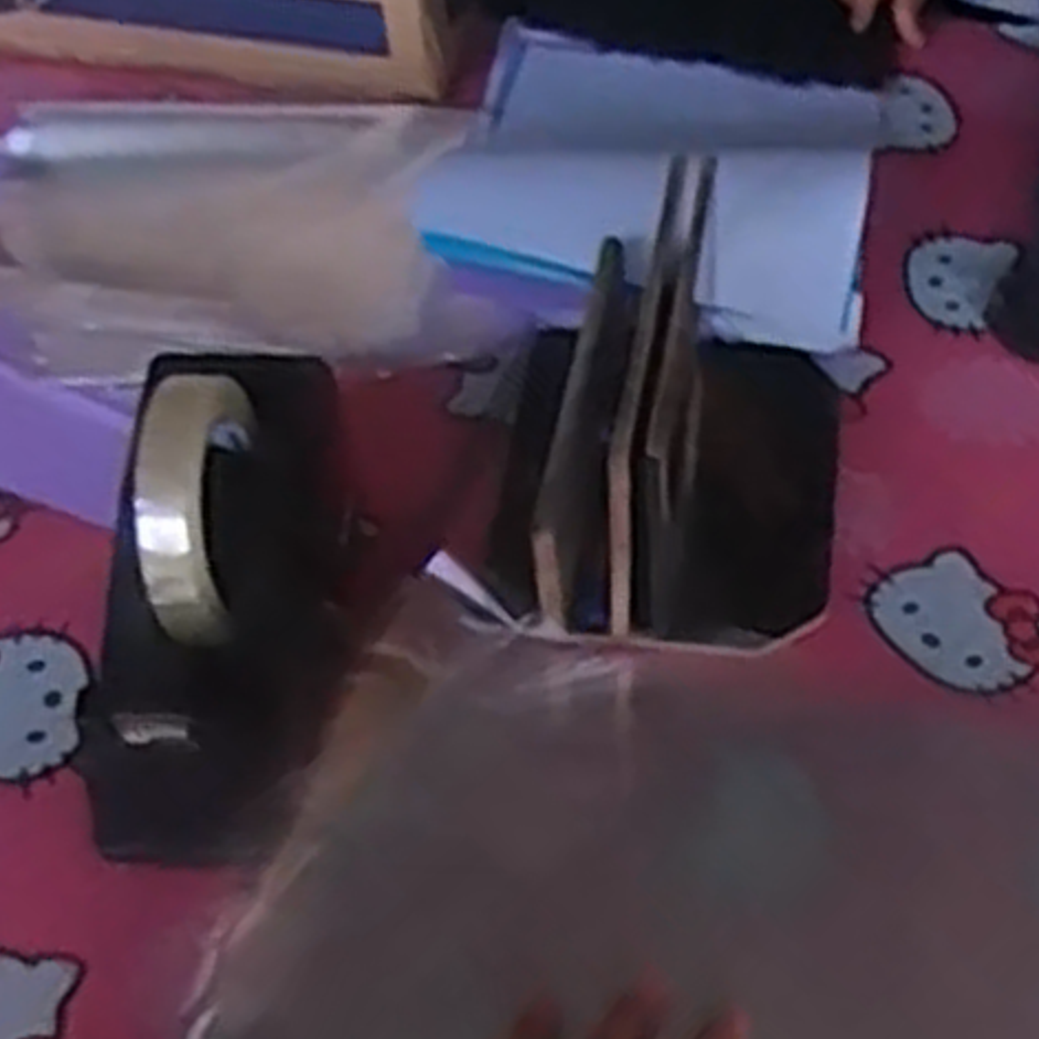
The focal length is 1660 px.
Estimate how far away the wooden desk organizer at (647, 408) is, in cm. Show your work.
Edge pixels: (675, 156), (675, 643)
Physical size ≈ 22.1 cm
Size in pixels = 643 − 156 = 487 px
Distance from the camera = focal length × physical size / size in pixels = 1660 × 22.1 / 487 = 75.3 cm
